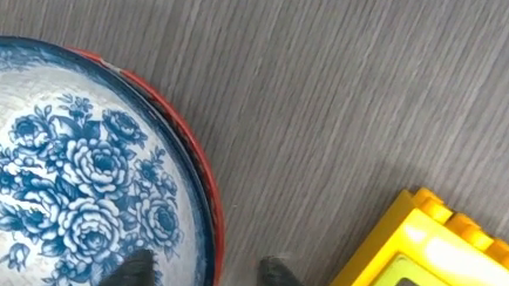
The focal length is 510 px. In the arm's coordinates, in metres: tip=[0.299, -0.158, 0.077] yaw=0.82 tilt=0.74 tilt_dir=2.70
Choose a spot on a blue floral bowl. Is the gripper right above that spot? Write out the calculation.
Blue floral bowl: at (28, 178)
Going straight down, the gripper lands at: (208, 263)
Error right in the picture ≈ -0.071 m
Error up in the picture ≈ 0.022 m
Picture right, in the arm's axes = (cos(yaw), sin(yaw)) = (cos(0.82), sin(0.82)) = (0.682, 0.731)
Picture up, in the arm's axes = (-sin(yaw), cos(yaw)) = (-0.731, 0.682)
Move = error right * picture right + error up * picture up = -0.071 * (0.682, 0.731) + 0.022 * (-0.731, 0.682) = (-0.065, -0.037) m
New position = tip + move = (0.299, -0.158) + (-0.065, -0.037) = (0.234, -0.195) m
Length of the move = sqrt((-0.065)^2 + (-0.037)^2) = 0.075 m
Lined up (within 0.02 m)? 0.075 >= 0.02, so no
